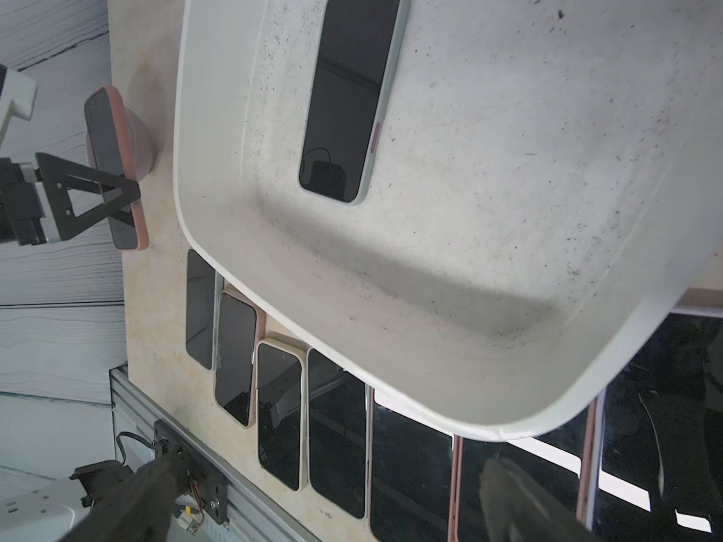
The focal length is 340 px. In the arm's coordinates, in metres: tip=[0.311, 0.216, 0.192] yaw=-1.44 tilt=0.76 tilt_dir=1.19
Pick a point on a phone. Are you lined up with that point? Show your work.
Phone: at (364, 18)
Where the gripper would land, going straight down: (495, 325)
Error right in the image ≈ -0.101 m
Error up in the image ≈ 0.207 m
Image right, in the arm's axes = (cos(yaw), sin(yaw)) = (cos(-1.44), sin(-1.44)) = (0.130, -0.991)
Image up, in the arm's axes = (-sin(yaw), cos(yaw)) = (0.991, 0.130)
Move = error right · image right + error up · image up = -0.101 · (0.130, -0.991) + 0.207 · (0.991, 0.130) = (0.192, 0.127) m
Goal = tip + move = (0.311, 0.216) + (0.192, 0.127) = (0.503, 0.343) m
Distance to move = √(0.192² + 0.127²) = 0.230 m
Lined up (within 0.02 m)? 0.230 ≥ 0.02, so no
